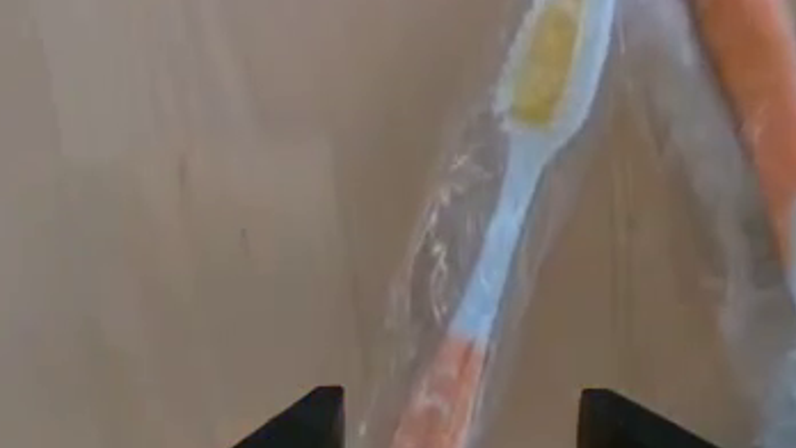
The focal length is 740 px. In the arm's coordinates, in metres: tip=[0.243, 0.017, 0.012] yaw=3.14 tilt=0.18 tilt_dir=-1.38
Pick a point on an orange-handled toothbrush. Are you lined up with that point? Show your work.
Orange-handled toothbrush: at (451, 350)
Where the gripper would land: (452, 376)
Gap right in the picture: about 0.000 m
Gap up in the picture: about 0.005 m
Picture right, in the arm's axes = (cos(yaw), sin(yaw)) = (cos(3.14), sin(3.14)) = (-1.000, 0.002)
Picture up, in the arm's axes = (-sin(yaw), cos(yaw)) = (-0.002, -1.000)
Move = gap right * picture right + gap up * picture up = 0.000 * (-1.000, 0.002) + 0.005 * (-0.002, -1.000) = (0.000, -0.005) m
Target = tip + move = (0.243, 0.017) + (0.000, -0.005) = (0.243, 0.012) m
Distance to move = sqrt(0.000^2 + (-0.005)^2) = 0.005 m
Lined up (within 0.02 m)? 0.005 < 0.02, so yes
